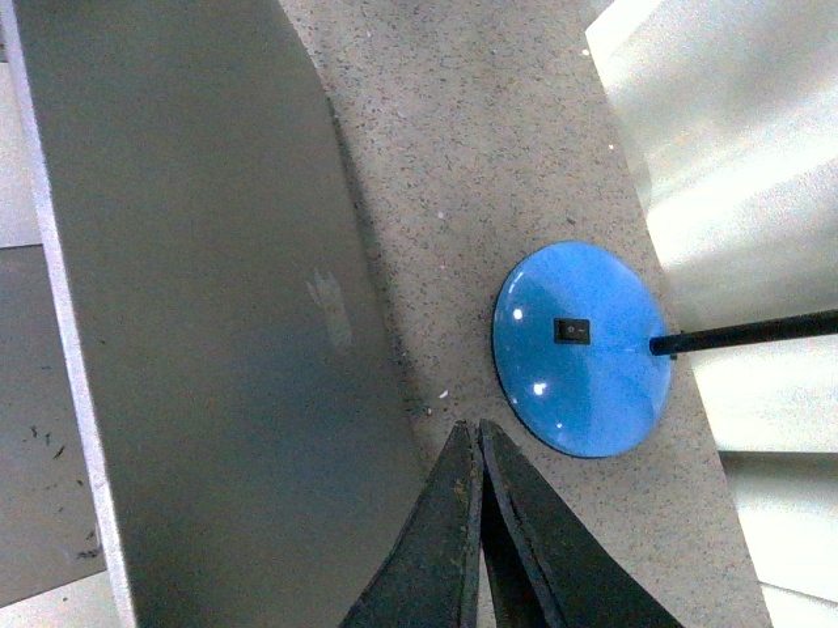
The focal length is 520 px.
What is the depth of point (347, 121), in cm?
30.7
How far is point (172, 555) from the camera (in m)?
0.083
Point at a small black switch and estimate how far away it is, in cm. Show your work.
Pixel: (572, 330)
Opposite edges: (554, 331), (589, 331)
Size in the image = 589 − 554 = 35 px
Physical size ≈ 2.1 cm
Depth = focal length × physical size / size in the image = 520 × 2.1 / 35 = 31.2 cm
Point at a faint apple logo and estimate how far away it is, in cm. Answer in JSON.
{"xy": [330, 305], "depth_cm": 20.3}
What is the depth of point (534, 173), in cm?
36.2
